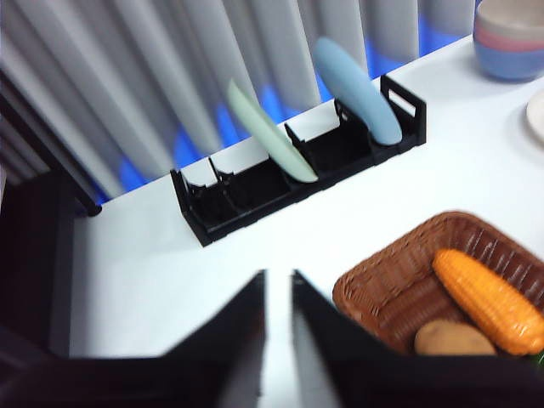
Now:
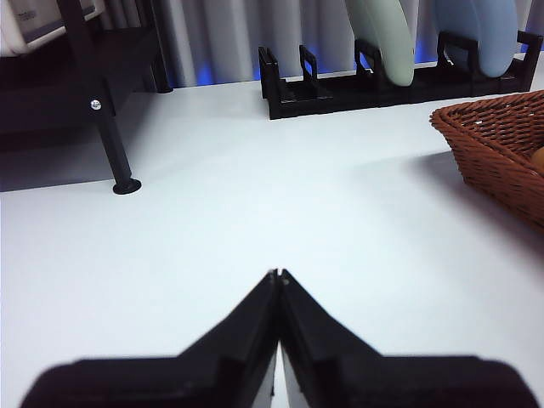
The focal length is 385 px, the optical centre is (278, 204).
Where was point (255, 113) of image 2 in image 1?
[187, 237]
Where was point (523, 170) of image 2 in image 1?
hidden
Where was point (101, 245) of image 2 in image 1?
out of view
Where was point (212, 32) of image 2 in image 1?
[120, 143]
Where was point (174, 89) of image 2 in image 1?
[103, 205]
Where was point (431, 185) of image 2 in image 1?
hidden
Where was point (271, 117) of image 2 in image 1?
[202, 244]
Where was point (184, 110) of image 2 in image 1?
[120, 245]
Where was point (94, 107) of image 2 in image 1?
hidden
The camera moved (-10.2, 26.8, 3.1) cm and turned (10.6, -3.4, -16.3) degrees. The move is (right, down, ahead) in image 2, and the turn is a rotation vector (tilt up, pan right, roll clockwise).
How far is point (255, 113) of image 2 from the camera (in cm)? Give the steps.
Match in image 1: (187, 237)
Lens distortion: small
With the camera's turn undone = (187, 237) rotated by (-10.6, 3.4, 16.3) degrees = (193, 284)
Shift in y = 284 - 113 = 171 px
Pixels from centre = 284 - 204 = 80 px
Depth = (focal length * move down - pixels from centre * move ahead) / shift = (385 * 26.8 - 80 * 3.1) / 171 = (10318 - 248) / 171 = 10070 / 171 = 58.9 cm
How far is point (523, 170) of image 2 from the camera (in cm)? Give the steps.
Match in image 1: hidden, so can't triangulate
Estimated depth ≈ 28.0 cm
